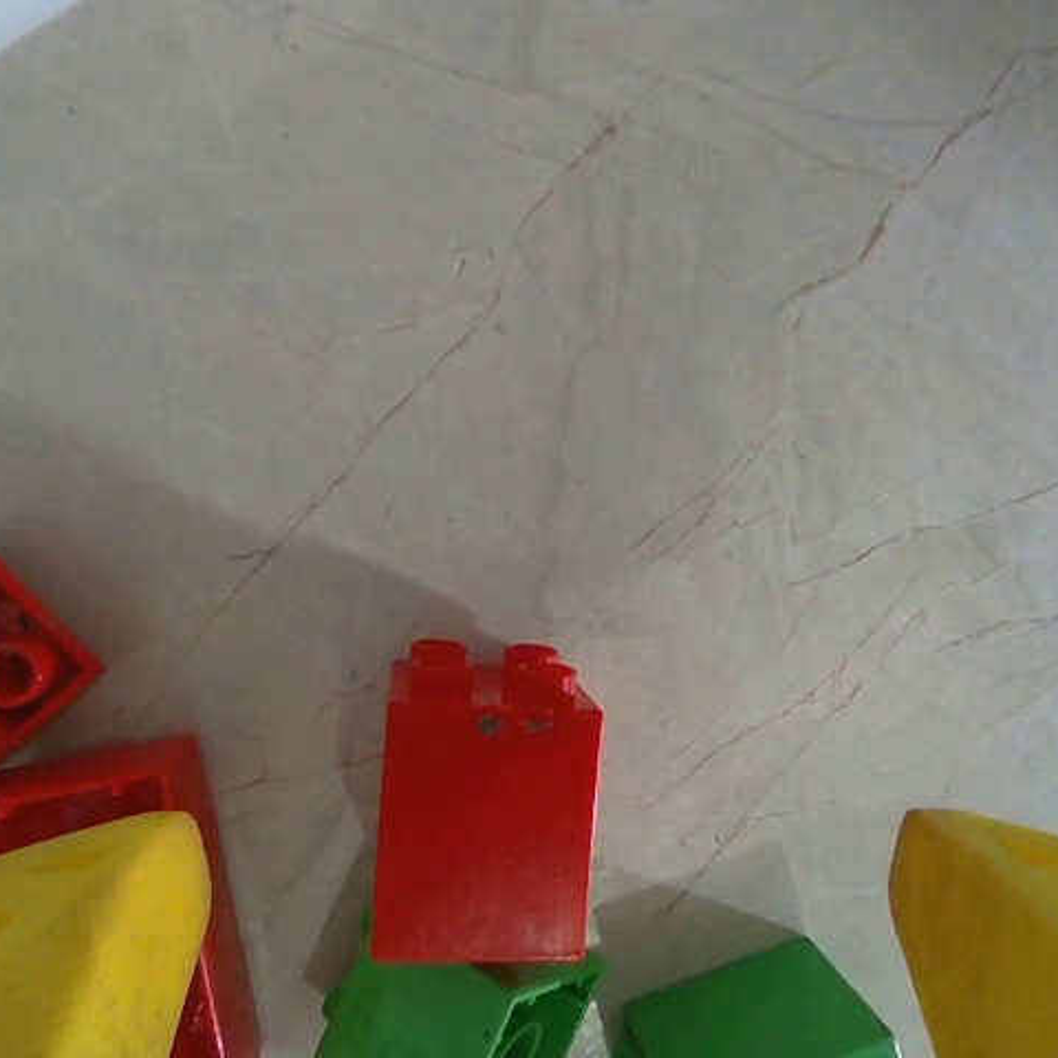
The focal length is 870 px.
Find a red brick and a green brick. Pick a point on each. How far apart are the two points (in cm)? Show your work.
Red brick: pixel (488, 805), depth ≈ 12.5 cm
Green brick: pixel (455, 1010), depth ≈ 13.0 cm
Offset in the image plane ≈ 3.3 cm
Depth offset = 13.0 − 12.5 = 0.5 cm
Distance = √(offset in the image plane² + depth offset²) = √(3.3² + 0.5²) = 3.3 cm
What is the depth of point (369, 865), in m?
0.15
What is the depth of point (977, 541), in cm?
16.9
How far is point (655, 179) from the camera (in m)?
0.16
